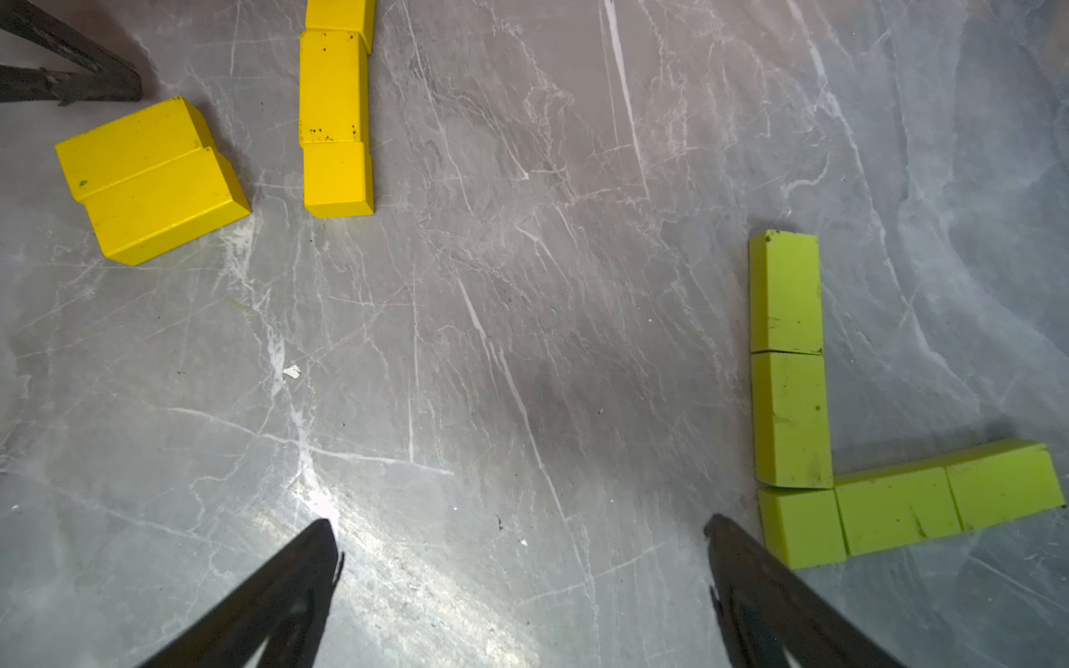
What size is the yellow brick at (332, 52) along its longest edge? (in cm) around 6.0 centimeters
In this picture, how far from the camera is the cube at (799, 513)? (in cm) around 17.7 centimeters
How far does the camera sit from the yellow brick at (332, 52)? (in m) around 0.196 meters
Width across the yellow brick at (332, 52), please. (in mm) around 33 millimeters
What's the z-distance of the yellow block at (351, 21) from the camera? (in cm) around 20.0 centimeters
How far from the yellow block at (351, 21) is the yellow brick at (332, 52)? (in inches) around 0.8 inches
